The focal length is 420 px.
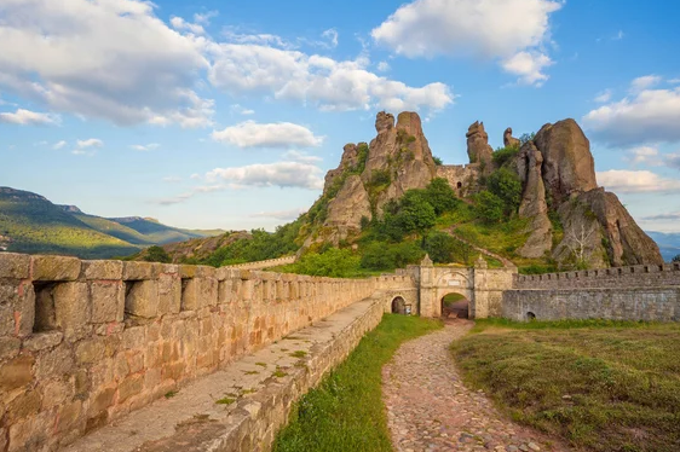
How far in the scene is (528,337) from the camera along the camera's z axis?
53.8 ft

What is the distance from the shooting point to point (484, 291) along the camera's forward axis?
129ft

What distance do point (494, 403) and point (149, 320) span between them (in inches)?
332

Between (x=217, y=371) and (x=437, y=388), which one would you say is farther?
(x=437, y=388)

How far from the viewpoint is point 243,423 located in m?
3.83

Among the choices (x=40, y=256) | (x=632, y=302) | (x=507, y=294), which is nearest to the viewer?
(x=40, y=256)

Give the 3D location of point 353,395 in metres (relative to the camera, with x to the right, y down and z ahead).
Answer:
(0.29, 3.48, 8.65)

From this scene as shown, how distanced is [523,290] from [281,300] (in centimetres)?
2852

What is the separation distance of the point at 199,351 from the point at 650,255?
50428 millimetres

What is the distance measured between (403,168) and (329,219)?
1656 cm

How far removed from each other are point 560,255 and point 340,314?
39454 mm

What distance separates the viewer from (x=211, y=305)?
18.5ft

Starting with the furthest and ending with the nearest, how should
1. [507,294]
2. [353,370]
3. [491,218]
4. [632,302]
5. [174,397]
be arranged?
[491,218] → [507,294] → [632,302] → [353,370] → [174,397]

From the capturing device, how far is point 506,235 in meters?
57.9

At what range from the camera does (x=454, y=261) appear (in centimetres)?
5394

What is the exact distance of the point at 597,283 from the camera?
27573mm

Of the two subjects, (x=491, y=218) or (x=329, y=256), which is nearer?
(x=329, y=256)

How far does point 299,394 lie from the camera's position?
6.15 metres

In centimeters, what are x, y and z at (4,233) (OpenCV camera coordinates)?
(-2275, 53, 2829)

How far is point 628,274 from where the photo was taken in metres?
25.2

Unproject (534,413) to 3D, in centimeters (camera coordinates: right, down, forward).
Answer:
(379, 367, 826)

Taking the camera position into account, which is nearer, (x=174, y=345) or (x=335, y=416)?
(x=174, y=345)

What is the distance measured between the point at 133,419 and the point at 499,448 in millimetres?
5962
